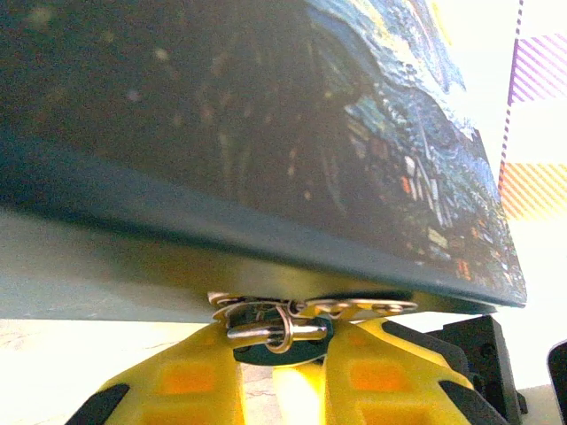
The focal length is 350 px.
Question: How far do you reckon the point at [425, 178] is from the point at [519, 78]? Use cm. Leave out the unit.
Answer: 56.6

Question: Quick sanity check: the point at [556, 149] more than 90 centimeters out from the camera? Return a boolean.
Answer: false

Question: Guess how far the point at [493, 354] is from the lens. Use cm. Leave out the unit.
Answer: 14.5

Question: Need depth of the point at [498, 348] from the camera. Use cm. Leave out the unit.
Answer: 14.7

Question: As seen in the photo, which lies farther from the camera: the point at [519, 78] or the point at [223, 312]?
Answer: point at [519, 78]

